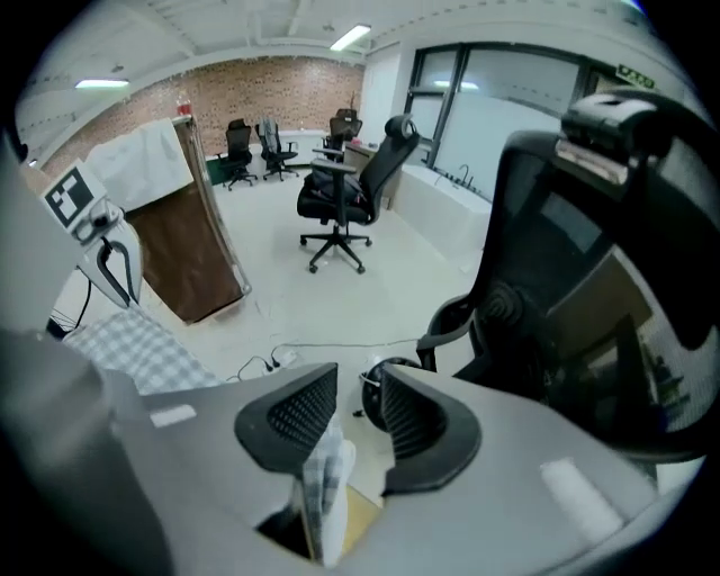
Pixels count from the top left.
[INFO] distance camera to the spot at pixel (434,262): 1.60 meters
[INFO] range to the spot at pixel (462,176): 1.88 meters
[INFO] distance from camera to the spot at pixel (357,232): 1.76 meters
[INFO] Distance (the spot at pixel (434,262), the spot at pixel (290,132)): 3.59 meters
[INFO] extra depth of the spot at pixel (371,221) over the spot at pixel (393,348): 0.16 meters
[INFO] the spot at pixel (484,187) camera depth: 1.68 meters
